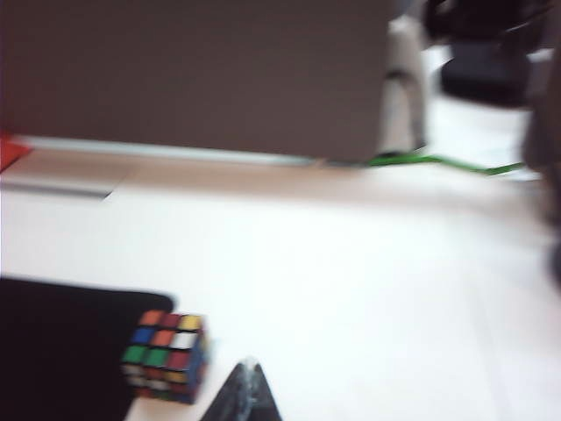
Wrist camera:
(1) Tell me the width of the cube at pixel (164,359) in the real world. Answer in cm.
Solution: 7.6
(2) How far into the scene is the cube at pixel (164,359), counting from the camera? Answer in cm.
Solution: 34.4
